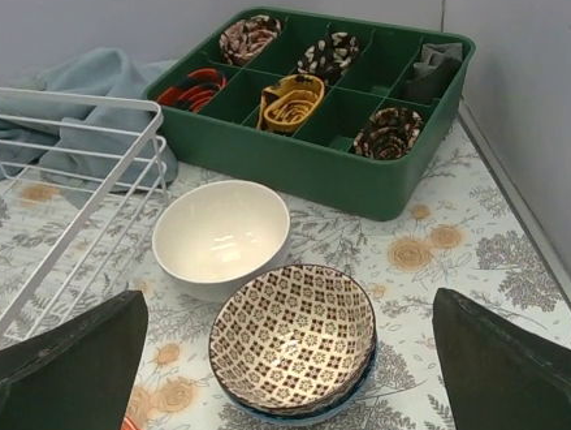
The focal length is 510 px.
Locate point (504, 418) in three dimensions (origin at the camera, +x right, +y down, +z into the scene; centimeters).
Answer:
(4.2, 4.0, 9.6)

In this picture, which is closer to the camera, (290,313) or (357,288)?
(357,288)

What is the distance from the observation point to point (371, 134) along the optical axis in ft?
1.637

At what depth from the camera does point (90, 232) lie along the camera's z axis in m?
0.541

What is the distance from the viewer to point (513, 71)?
538mm

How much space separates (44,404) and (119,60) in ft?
1.903

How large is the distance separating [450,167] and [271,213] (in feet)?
0.711

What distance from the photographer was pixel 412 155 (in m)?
0.443

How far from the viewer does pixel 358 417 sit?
1.219 feet

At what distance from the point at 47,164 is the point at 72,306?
0.203 metres

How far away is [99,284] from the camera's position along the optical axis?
489 millimetres

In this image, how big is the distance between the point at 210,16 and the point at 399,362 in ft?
1.745

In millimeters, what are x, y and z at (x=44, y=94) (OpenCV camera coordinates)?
(-243, -121, 523)

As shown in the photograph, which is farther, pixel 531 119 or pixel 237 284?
pixel 531 119

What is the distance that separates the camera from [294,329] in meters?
0.400

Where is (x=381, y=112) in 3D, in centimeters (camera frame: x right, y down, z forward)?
(9.5, -10.1, 50.9)

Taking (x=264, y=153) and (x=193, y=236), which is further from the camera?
(x=264, y=153)

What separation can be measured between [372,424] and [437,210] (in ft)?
0.747

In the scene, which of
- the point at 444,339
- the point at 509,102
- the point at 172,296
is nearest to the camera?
the point at 444,339

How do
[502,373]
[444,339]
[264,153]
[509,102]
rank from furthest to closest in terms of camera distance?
[509,102], [264,153], [444,339], [502,373]

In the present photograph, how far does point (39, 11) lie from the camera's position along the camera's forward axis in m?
0.673

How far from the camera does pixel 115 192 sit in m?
0.579

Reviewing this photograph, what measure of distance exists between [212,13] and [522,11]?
39.4 centimetres
